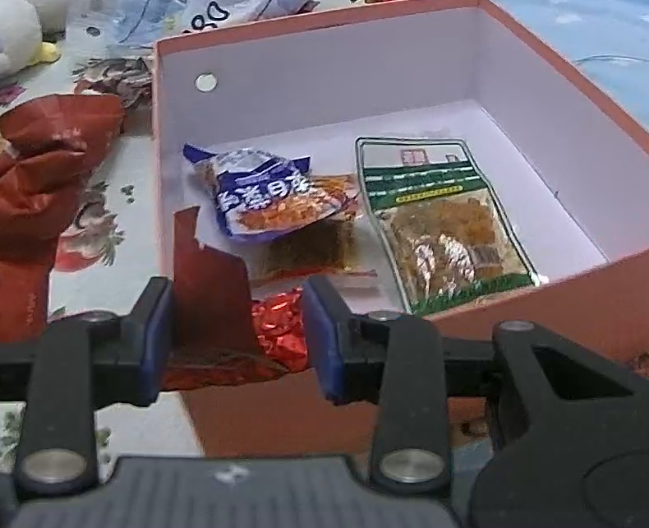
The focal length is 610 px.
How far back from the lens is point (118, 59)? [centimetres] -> 67.6 cm
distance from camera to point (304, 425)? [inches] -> 11.7 in
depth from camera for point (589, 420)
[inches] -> 2.7 in
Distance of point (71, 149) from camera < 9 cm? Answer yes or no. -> no
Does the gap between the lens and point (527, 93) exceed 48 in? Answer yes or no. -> no
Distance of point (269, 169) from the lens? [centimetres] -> 46.7 cm
